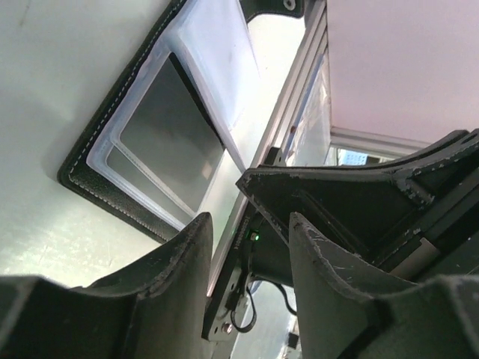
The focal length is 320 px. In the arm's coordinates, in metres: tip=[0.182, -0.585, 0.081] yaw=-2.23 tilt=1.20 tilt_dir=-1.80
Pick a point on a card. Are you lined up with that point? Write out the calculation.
Card: at (166, 126)
Where the gripper would land if it went straight down: (149, 194)
Gap right in the image ≈ 0.020 m
Gap up in the image ≈ 0.032 m
Image right, in the arm's axes = (cos(yaw), sin(yaw)) = (cos(-2.23), sin(-2.23)) = (-0.612, -0.790)
Image up, in the arm's axes = (-sin(yaw), cos(yaw)) = (0.790, -0.612)
Move = gap right × image right + gap up × image up = 0.020 × (-0.612, -0.790) + 0.032 × (0.790, -0.612) = (0.013, -0.035) m
New position = tip + move = (0.182, -0.585) + (0.013, -0.035) = (0.195, -0.620) m
Distance to move = √(0.013² + (-0.035)²) = 0.037 m
Lined up (within 0.02 m)? 0.037 ≥ 0.02, so no
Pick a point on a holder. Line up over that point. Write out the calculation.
Holder: at (94, 176)
Where the gripper would land if it went straight down: (149, 194)
Gap right in the image ≈ -0.026 m
Gap up in the image ≈ 0.022 m
Image right, in the arm's axes = (cos(yaw), sin(yaw)) = (cos(-2.23), sin(-2.23)) = (-0.612, -0.790)
Image up, in the arm's axes = (-sin(yaw), cos(yaw)) = (0.790, -0.612)
Move = gap right × image right + gap up × image up = -0.026 × (-0.612, -0.790) + 0.022 × (0.790, -0.612) = (0.033, 0.007) m
New position = tip + move = (0.182, -0.585) + (0.033, 0.007) = (0.215, -0.578) m
Distance to move = √(0.033² + 0.007²) = 0.034 m
Lined up already (within 0.02 m)? 0.034 ≥ 0.02, so no
